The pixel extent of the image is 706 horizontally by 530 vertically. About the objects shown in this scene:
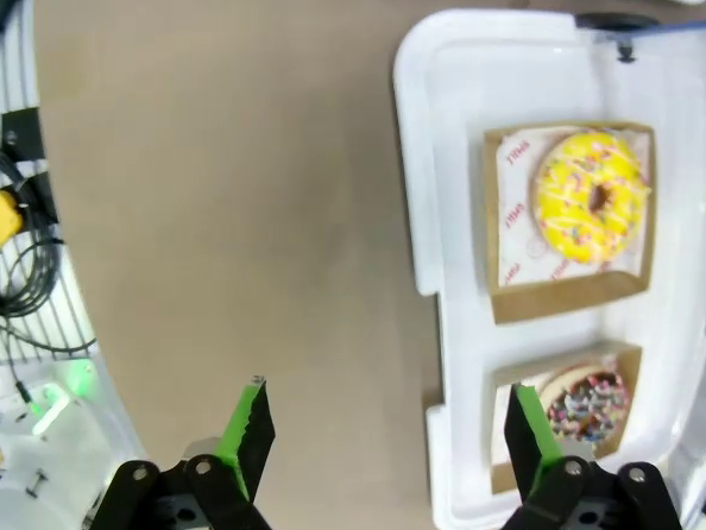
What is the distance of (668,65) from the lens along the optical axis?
26.1 centimetres

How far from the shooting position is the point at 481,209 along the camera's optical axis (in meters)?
0.289

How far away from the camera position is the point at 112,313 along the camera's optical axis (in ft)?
0.970

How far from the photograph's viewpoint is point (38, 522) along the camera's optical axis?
1.001 ft

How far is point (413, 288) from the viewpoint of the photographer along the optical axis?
307mm

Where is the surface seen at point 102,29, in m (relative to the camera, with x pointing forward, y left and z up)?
(0.232, 0.175, 0.163)

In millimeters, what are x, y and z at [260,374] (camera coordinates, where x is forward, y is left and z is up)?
(321, 71, -84)

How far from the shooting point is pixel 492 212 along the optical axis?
0.289m

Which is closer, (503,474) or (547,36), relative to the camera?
(547,36)

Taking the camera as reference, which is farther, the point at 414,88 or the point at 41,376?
the point at 41,376

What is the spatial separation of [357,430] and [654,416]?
33.4cm

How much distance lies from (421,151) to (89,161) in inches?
8.98

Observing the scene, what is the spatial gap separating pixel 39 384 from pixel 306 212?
1.507 feet

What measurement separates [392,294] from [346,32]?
0.182m

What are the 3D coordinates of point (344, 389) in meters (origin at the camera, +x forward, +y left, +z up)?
(0.330, 0.007, -0.098)

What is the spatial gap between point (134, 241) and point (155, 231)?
0.73 inches

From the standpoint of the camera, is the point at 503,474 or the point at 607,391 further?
the point at 503,474

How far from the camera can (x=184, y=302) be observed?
298 mm

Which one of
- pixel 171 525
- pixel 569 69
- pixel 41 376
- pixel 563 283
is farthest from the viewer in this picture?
pixel 41 376

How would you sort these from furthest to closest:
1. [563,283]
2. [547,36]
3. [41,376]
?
[41,376]
[563,283]
[547,36]

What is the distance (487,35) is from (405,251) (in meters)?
0.156

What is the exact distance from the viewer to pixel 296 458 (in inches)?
13.79

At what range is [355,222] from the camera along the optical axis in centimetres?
28.9
